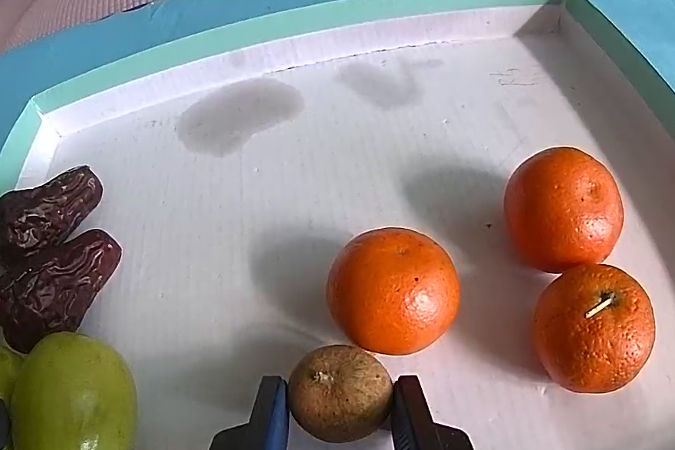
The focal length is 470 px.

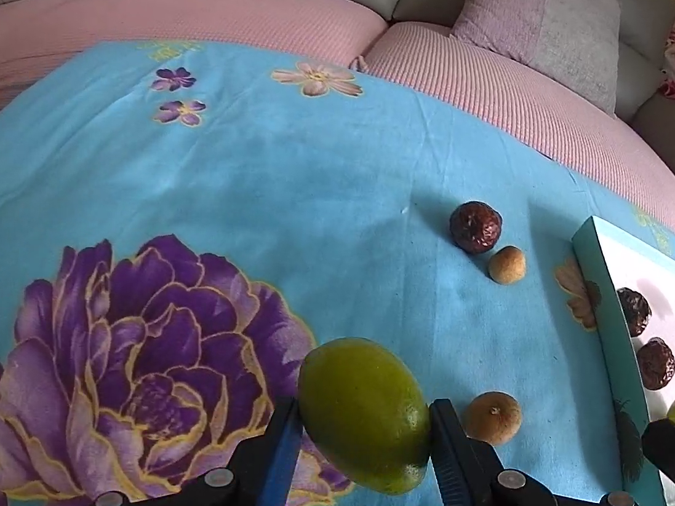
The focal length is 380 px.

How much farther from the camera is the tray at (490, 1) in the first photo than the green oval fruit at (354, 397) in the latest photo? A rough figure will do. 91 millimetres
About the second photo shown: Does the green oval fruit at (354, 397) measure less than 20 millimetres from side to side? no
